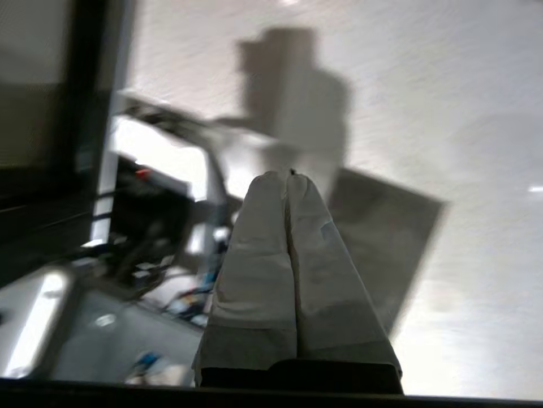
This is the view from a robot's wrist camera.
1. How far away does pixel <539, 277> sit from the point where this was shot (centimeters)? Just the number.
39
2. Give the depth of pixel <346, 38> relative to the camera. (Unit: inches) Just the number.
13
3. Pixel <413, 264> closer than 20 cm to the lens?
no
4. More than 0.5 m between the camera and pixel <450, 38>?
no
